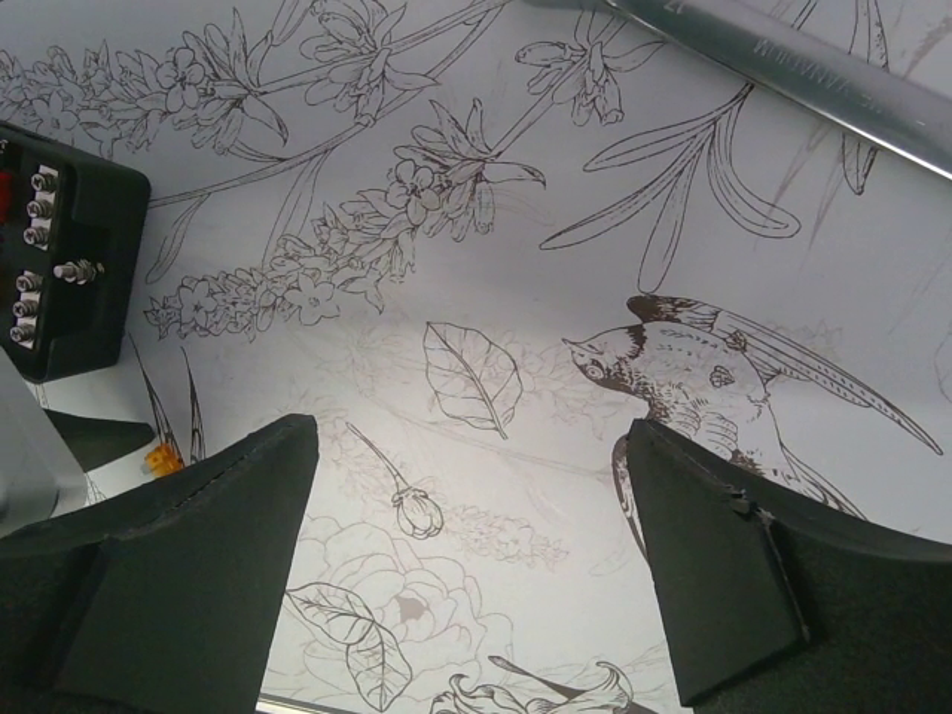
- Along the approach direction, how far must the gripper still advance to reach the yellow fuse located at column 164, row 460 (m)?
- Approx. 0.046 m.
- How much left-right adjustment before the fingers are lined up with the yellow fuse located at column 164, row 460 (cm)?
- For the yellow fuse located at column 164, row 460: 13.2 cm to the left.
